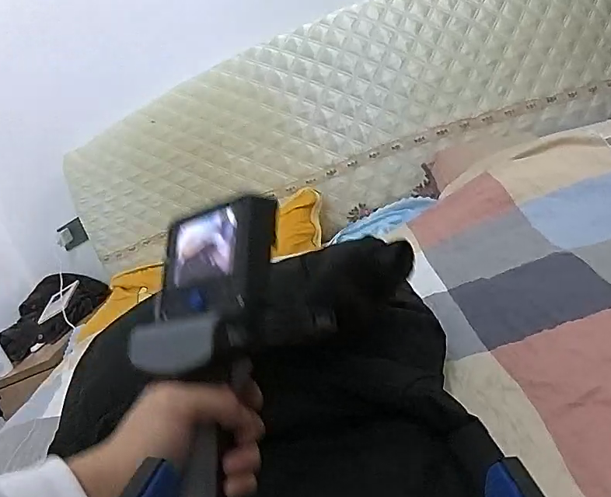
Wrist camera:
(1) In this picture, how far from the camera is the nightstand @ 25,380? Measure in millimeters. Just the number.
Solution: 1186
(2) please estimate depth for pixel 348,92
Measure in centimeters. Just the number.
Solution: 108.0
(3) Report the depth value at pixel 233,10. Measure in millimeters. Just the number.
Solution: 1146
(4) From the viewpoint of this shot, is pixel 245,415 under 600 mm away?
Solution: yes
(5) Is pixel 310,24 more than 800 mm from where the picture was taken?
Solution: yes
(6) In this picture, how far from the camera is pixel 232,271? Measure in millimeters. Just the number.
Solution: 290
